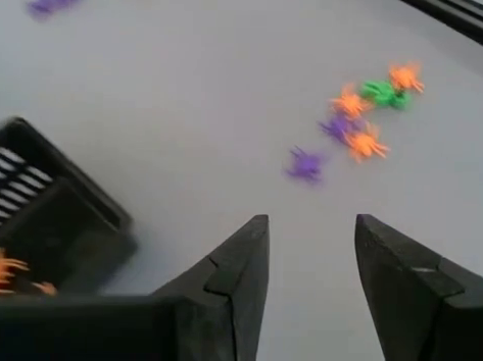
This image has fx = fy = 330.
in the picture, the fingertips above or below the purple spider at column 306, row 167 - below
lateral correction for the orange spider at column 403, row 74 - right
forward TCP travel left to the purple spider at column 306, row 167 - 5.2 in
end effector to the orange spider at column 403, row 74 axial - 7.2 in
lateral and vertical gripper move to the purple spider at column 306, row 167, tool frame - right by 0.2 in; down by 0.9 in
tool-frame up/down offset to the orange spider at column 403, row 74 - up by 1.5 in
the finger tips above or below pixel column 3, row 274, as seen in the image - above
